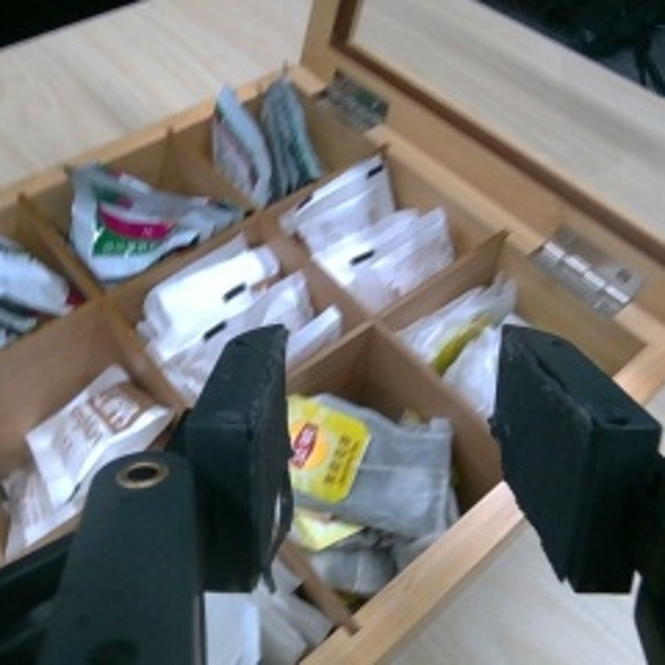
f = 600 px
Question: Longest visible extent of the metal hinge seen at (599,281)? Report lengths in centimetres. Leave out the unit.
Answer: 3.8

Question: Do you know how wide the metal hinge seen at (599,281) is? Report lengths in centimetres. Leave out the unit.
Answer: 1.9

